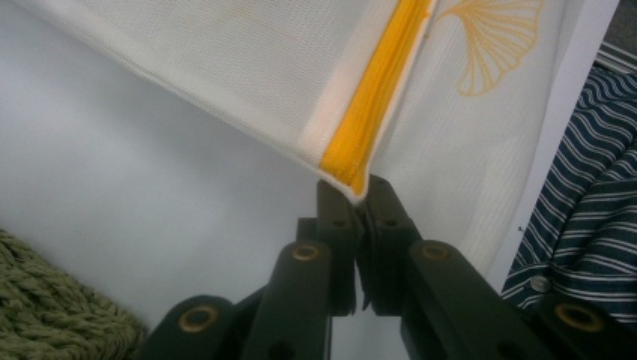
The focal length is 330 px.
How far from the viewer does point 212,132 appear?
0.497ft

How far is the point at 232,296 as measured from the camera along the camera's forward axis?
13.3 cm

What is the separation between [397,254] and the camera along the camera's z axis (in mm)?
74

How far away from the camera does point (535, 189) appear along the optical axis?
0.506ft

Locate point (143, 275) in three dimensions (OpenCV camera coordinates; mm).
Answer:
(-72, 39, 134)

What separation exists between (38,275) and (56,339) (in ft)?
0.127

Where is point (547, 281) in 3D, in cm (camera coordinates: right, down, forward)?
(14.3, 6.3, 20.2)

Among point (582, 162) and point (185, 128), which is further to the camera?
point (582, 162)

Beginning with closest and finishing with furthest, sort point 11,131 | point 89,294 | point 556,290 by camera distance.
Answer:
point 89,294, point 11,131, point 556,290

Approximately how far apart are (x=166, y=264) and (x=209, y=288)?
0.021 m

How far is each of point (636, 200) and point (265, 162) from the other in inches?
8.28

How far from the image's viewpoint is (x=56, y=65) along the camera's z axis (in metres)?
0.156

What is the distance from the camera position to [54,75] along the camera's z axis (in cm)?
15.4

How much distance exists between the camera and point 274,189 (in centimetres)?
14.6

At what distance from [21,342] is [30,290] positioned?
29 mm

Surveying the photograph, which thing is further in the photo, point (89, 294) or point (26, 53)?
point (26, 53)

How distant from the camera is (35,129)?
0.482 feet
